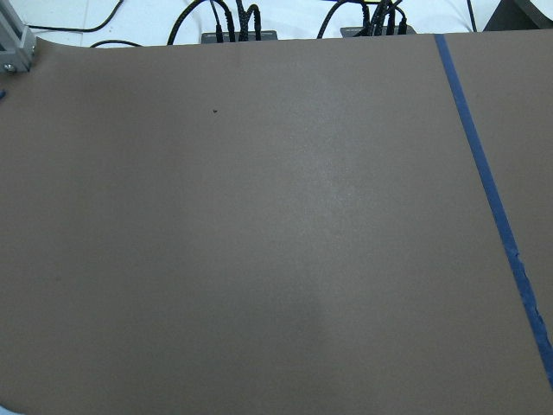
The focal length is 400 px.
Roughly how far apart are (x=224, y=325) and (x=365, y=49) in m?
0.280

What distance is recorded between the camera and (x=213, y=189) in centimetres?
31.0

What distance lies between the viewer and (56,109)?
0.337m

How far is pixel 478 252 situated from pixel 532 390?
9.4cm

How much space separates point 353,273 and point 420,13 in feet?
1.430

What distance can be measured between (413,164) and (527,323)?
14.0cm

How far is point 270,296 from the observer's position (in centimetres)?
27.6

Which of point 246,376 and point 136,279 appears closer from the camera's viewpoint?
point 246,376

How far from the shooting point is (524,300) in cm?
28.0

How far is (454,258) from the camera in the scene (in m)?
0.292

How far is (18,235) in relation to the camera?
0.288 m

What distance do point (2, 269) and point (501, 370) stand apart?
13.55 inches

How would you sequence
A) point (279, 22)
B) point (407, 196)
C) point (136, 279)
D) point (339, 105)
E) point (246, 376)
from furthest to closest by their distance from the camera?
1. point (279, 22)
2. point (339, 105)
3. point (407, 196)
4. point (136, 279)
5. point (246, 376)

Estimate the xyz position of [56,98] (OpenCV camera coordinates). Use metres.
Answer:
(-0.189, -0.092, 0.341)

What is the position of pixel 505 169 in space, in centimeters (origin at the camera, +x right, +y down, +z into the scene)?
(18.6, -3.0, 32.7)

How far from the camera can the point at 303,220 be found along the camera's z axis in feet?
0.988

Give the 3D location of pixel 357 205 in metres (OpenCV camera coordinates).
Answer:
(0.061, -0.001, 0.308)

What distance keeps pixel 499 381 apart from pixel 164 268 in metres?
0.235

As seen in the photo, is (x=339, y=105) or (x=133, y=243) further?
(x=339, y=105)

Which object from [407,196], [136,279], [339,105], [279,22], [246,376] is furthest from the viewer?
[279,22]

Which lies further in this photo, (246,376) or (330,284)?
(330,284)

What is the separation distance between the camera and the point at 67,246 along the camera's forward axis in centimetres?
28.6

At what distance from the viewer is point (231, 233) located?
0.295m
